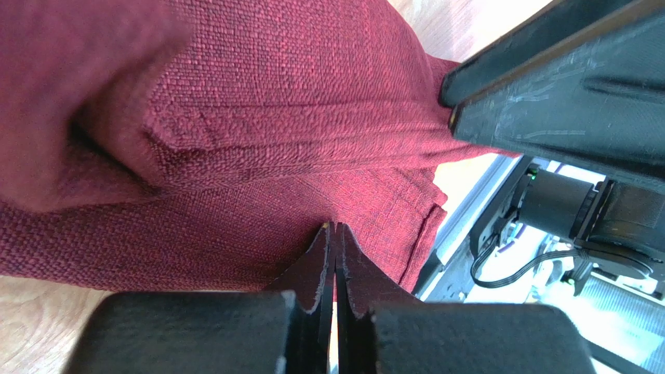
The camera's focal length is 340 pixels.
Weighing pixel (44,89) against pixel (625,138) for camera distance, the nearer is pixel (44,89).
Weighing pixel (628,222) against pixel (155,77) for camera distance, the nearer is pixel (155,77).
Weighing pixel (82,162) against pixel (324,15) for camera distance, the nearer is pixel (82,162).
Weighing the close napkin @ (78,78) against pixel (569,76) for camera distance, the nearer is the close napkin @ (78,78).
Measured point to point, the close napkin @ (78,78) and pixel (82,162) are 18 mm apart.
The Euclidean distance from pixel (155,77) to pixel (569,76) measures 108 mm.
